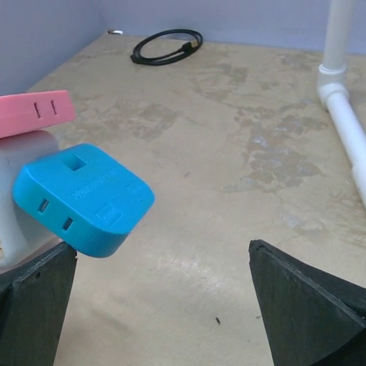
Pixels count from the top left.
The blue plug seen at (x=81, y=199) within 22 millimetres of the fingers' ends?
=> No
